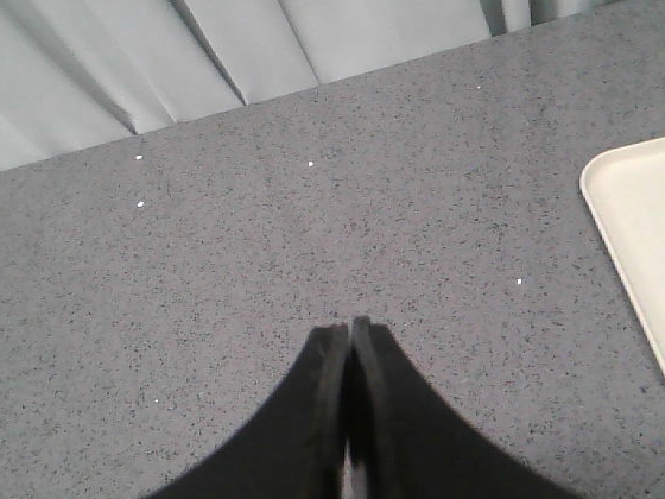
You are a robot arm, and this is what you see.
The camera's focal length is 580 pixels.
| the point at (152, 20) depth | 56.4cm |
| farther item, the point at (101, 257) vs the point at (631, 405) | The point at (101, 257) |
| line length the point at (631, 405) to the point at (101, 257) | 47.8cm |
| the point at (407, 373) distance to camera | 9.4cm |
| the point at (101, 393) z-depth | 48.9cm |
